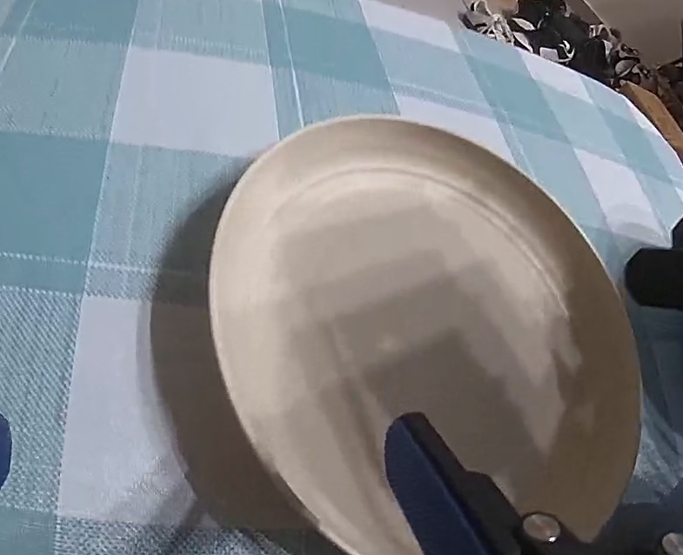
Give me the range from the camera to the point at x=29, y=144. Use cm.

22.4 cm

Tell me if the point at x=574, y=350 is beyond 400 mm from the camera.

no

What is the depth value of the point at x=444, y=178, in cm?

30.5 cm

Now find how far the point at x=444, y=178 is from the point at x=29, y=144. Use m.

0.227 m

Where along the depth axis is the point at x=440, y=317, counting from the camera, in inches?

10.2 in

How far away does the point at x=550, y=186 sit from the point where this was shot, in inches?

14.5 in

